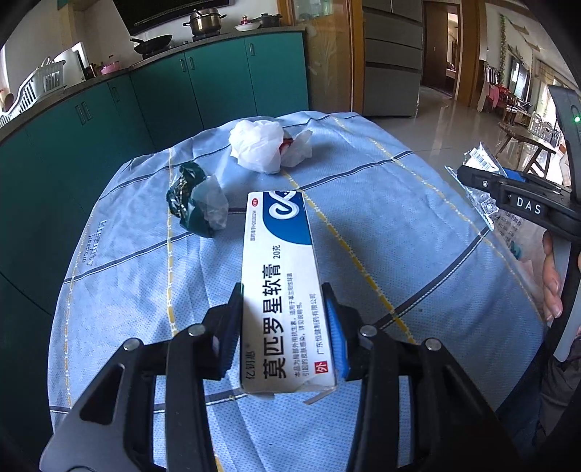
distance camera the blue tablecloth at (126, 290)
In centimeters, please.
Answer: Somewhere near 17.8 cm.
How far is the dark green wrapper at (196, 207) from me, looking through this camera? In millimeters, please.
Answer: Estimated at 177 mm.
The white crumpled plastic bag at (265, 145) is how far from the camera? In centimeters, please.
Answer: Close to 23.6 cm.
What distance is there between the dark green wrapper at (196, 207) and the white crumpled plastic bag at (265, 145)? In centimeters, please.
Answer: The distance is about 11.0 cm.
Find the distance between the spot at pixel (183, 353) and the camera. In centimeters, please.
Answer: Its depth is about 6.2 cm.
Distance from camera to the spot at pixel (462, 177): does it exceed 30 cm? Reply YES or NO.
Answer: NO
